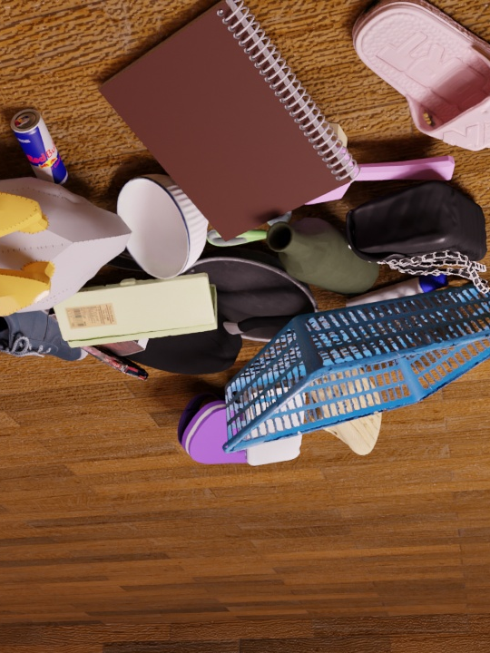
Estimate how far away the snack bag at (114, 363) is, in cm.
120.4
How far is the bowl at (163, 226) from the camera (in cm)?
93.5
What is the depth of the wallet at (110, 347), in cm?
111.6
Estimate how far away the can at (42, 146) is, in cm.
88.3
